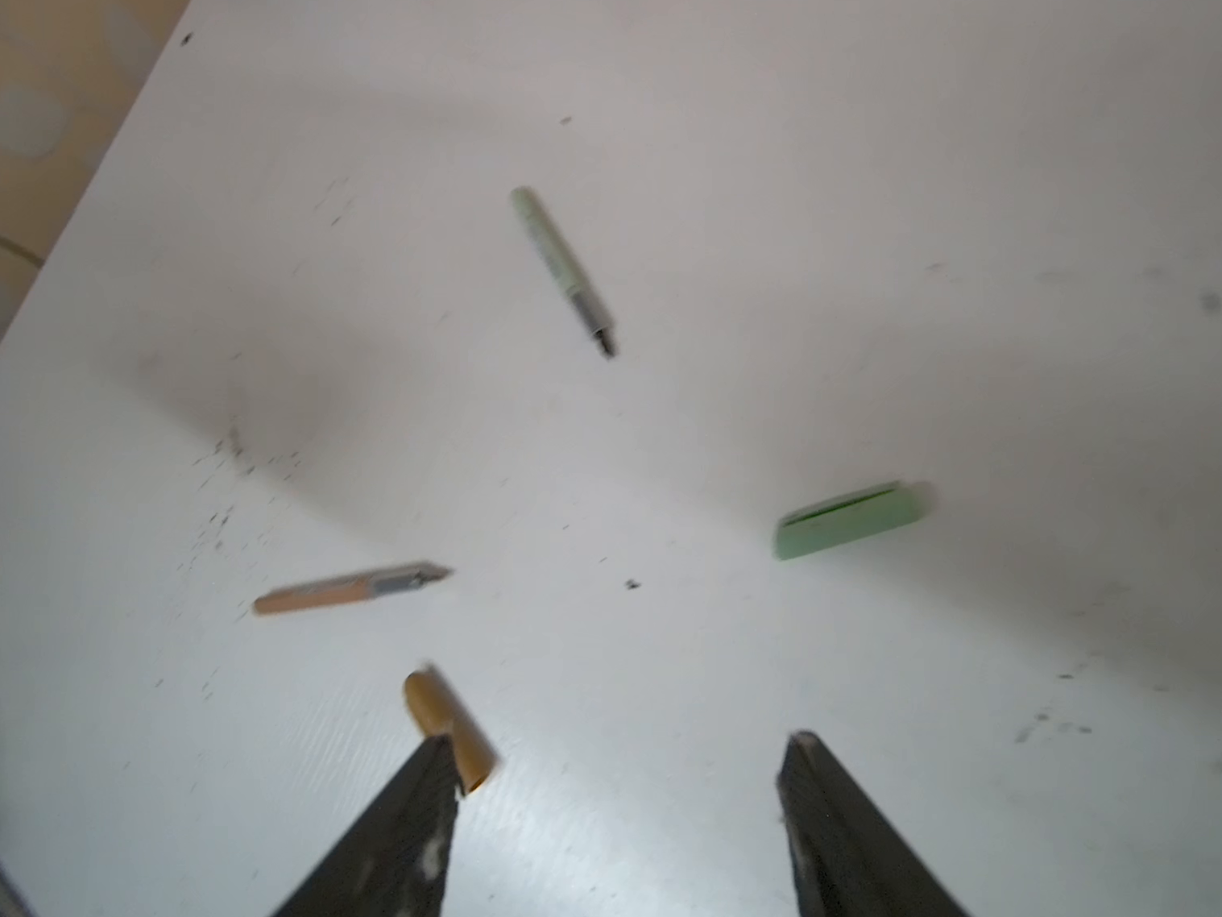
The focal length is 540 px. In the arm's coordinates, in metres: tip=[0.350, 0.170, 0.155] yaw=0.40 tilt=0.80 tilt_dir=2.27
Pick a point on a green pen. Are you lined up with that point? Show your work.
Green pen: at (566, 271)
Going straight down, the gripper lands at: (716, 694)
Offset right in the picture: about -0.074 m
Offset up in the picture: about 0.205 m
Picture right, in the arm's axes = (cos(yaw), sin(yaw)) = (cos(0.40), sin(0.40)) = (0.921, 0.389)
Picture up, in the arm's axes = (-sin(yaw), cos(yaw)) = (-0.389, 0.921)
Move = offset right * picture right + offset up * picture up = -0.074 * (0.921, 0.389) + 0.205 * (-0.389, 0.921) = (-0.148, 0.160) m
New position = tip + move = (0.350, 0.170) + (-0.148, 0.160) = (0.202, 0.330) m
Length of the move = sqrt((-0.148)^2 + 0.160^2) = 0.218 m
Lined up (within 0.02 m)? 0.218 >= 0.02, so no
